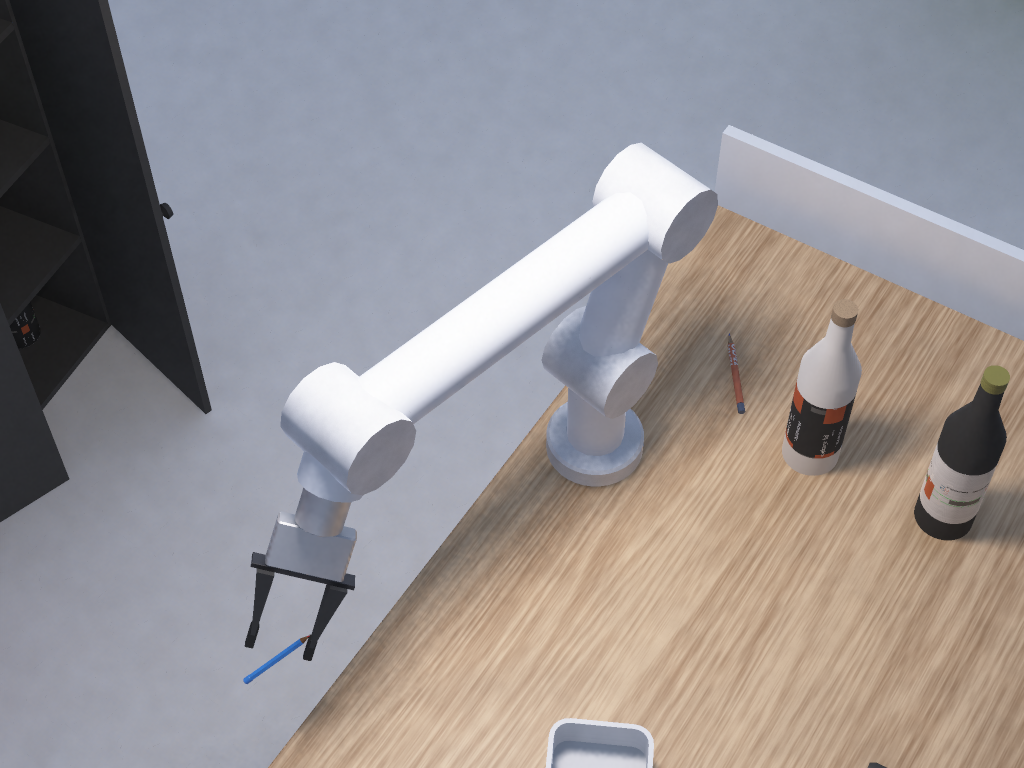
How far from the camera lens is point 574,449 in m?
2.160

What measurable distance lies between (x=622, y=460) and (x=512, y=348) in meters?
0.389

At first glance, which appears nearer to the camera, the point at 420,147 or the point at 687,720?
the point at 687,720

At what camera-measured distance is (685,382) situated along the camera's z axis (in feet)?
7.448

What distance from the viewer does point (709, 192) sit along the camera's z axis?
1.869 meters

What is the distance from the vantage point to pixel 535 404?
3.024m

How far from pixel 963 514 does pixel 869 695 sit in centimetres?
26.6

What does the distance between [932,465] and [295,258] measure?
5.162 ft

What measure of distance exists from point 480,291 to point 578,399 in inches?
12.23

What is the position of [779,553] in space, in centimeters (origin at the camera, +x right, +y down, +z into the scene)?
(34.4, 21.8, 210.3)

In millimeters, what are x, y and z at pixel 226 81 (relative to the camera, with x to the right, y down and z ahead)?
(-620, -657, 3554)

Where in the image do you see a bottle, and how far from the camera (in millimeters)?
(964, 461), 1977 millimeters

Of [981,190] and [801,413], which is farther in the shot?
[981,190]

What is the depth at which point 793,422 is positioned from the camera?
2121 millimetres

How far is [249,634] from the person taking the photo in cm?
185.1

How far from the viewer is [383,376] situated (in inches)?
68.72

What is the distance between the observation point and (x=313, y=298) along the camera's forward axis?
3.180m

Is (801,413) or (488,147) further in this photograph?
(488,147)
